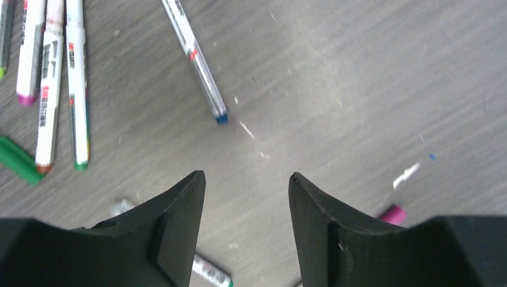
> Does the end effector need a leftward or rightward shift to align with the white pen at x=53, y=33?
Left
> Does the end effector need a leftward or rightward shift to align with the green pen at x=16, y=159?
Left
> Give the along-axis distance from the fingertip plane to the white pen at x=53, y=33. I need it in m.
Roughly 0.076 m
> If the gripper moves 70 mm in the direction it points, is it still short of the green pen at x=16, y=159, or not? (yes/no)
No
